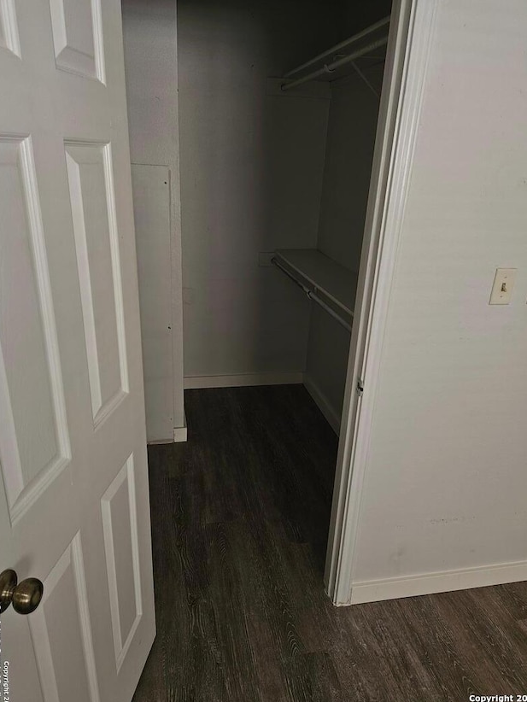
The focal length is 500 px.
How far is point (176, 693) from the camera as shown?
4.98 feet

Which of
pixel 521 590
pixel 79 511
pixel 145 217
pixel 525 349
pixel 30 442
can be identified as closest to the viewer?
pixel 30 442

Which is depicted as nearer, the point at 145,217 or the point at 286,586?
the point at 286,586

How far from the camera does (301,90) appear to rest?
9.60 feet

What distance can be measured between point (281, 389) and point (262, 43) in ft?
7.00

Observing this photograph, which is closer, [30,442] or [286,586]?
[30,442]

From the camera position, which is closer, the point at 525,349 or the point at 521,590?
the point at 525,349

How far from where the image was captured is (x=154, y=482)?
97.5 inches

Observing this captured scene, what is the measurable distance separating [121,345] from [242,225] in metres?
2.13

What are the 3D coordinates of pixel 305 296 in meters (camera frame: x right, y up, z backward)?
(0.28, 0.37, -3.40)

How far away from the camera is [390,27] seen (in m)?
1.31

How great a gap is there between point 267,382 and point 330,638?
203 cm

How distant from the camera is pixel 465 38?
4.12ft

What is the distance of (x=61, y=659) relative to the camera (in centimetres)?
98

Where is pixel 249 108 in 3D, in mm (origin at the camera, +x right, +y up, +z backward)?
(-80, 1415, -2925)

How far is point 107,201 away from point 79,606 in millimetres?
856

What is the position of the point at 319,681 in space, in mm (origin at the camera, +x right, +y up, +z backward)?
(178, -1042, -1580)

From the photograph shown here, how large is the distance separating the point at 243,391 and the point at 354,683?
2.09 m

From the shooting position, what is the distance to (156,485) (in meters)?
2.45

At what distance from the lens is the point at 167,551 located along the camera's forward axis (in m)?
2.07

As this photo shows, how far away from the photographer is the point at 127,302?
1.20 meters

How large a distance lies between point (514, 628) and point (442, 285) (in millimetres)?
1283

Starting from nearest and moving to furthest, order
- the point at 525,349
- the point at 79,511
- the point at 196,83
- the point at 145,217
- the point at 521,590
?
the point at 79,511 < the point at 525,349 < the point at 521,590 < the point at 145,217 < the point at 196,83
